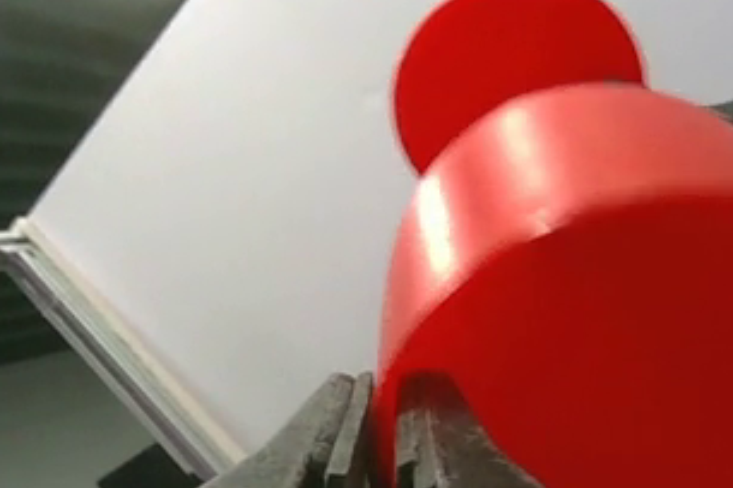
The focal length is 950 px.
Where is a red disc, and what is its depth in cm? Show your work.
Pixel: (508, 37)
Opposite edges: (396, 99), (612, 11)
Apparent span = √((612 - 396)² + (99 - 11)²) = 233 px
True span ≈ 6.4 cm
Distance = focal length · true span / apparent span = 950 · 6.4 / 233 = 26.1 cm
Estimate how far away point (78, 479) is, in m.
3.482
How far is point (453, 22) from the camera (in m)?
0.260
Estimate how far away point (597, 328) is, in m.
0.136
